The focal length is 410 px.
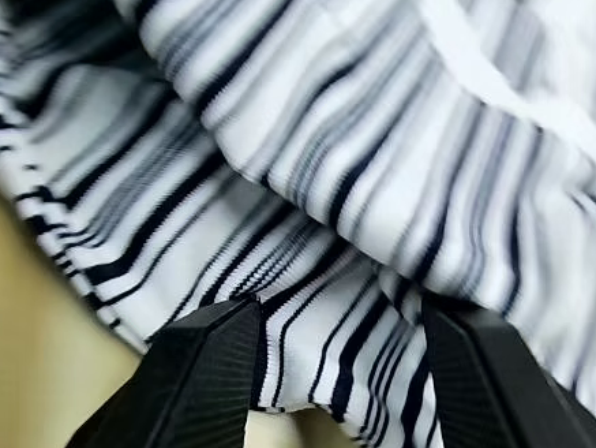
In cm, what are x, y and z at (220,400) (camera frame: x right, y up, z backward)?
(-1.4, -3.2, -7.3)

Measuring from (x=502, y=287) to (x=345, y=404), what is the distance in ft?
0.161

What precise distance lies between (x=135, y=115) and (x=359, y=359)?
0.085 metres

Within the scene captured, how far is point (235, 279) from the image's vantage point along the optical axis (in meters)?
0.105

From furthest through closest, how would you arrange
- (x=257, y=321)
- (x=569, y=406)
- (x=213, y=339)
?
(x=257, y=321) → (x=213, y=339) → (x=569, y=406)

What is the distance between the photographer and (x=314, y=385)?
0.099m

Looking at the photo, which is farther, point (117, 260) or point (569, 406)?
point (117, 260)

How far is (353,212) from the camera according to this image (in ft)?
0.290

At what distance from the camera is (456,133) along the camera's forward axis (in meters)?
0.109

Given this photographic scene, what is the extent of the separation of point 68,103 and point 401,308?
0.323 ft

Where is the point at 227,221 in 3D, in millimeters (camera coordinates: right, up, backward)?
(-18, 0, -109)

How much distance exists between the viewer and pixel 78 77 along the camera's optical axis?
119mm

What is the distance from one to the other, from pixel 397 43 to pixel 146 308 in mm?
97

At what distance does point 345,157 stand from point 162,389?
0.060 m

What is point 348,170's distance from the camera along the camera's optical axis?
93mm

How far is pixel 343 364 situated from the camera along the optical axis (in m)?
0.101

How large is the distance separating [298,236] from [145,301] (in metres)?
0.041

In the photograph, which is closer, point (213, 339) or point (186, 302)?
point (213, 339)

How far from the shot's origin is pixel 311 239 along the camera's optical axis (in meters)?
0.106

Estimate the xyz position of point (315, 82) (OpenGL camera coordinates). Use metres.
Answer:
(0.004, 0.031, -0.099)

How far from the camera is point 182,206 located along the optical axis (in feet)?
0.373

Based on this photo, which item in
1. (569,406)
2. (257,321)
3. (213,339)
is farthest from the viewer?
(257,321)

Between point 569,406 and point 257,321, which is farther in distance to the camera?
point 257,321
